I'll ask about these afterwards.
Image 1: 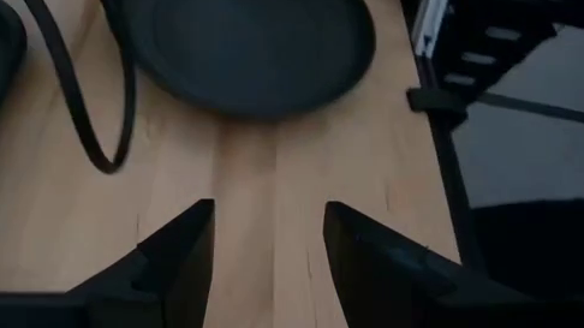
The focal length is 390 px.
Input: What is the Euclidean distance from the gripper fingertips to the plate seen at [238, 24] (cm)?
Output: about 30.9 cm
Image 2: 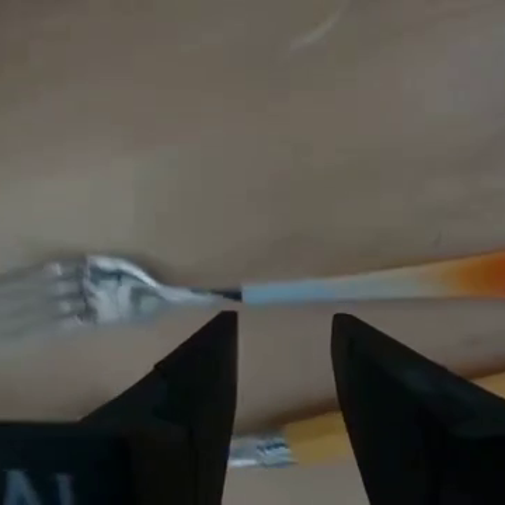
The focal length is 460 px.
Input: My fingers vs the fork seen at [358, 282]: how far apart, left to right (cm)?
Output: right by 2.0 cm
